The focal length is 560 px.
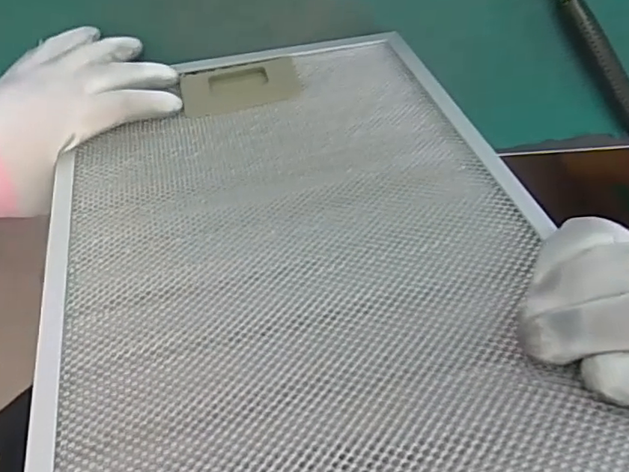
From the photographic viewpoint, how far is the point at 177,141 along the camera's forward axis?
367 millimetres

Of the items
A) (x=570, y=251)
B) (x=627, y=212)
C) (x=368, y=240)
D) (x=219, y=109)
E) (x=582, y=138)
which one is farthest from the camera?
(x=627, y=212)

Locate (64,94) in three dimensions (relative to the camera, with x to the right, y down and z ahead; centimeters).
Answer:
(-16.1, -9.2, 34.8)

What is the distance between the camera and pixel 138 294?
29.0 centimetres

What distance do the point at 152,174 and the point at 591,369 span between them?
0.835ft

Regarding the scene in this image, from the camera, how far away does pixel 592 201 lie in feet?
3.762

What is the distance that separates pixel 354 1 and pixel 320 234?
0.738 feet

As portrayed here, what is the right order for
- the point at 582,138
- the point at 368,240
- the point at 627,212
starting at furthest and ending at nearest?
the point at 627,212 → the point at 582,138 → the point at 368,240

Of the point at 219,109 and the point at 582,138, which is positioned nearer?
the point at 219,109

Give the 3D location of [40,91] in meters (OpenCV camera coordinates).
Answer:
(-0.177, -0.094, 0.347)

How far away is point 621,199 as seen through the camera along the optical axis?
1.113 meters

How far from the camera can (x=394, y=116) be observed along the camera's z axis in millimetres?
364

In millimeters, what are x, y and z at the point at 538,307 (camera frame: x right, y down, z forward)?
(92, 28, 242)

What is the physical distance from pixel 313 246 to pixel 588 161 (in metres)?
0.993

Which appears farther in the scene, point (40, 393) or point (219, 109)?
point (219, 109)

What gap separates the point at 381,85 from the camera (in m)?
0.388

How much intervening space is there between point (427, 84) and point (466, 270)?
157 millimetres

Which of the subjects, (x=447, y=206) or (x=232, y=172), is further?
(x=232, y=172)

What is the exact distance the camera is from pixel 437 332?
25.9cm

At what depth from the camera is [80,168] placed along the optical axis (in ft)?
1.127

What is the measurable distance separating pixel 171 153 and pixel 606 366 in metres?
0.265

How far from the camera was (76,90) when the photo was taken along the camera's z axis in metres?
0.352

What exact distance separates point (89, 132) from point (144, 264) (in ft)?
0.357
